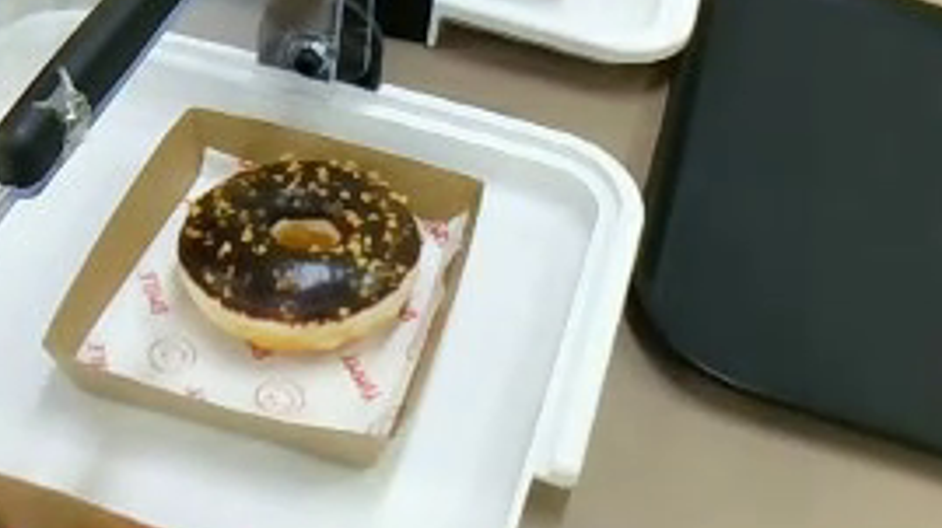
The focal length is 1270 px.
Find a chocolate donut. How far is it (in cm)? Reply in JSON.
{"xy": [299, 257], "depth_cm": 48.4}
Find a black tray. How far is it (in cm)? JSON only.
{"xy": [898, 239], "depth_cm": 56.4}
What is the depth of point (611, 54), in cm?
60.9
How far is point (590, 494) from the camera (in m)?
0.46
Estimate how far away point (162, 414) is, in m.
0.46
